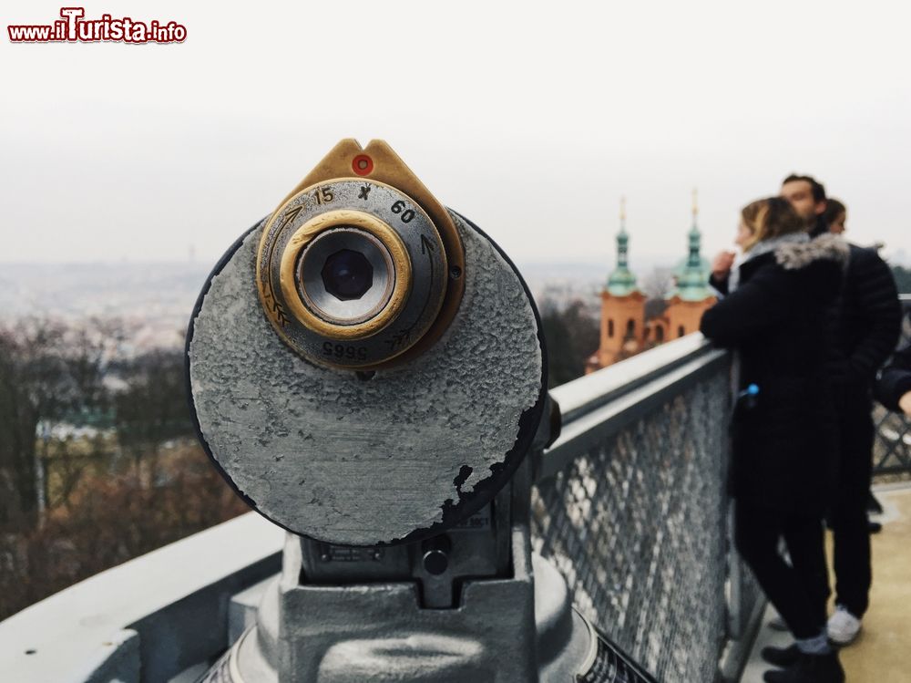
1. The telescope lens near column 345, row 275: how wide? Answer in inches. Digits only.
1.7
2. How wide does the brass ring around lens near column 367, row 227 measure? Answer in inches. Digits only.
2.3
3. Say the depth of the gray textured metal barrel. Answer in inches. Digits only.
23.0
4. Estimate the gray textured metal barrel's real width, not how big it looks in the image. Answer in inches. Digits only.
6.5
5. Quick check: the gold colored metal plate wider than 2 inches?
yes
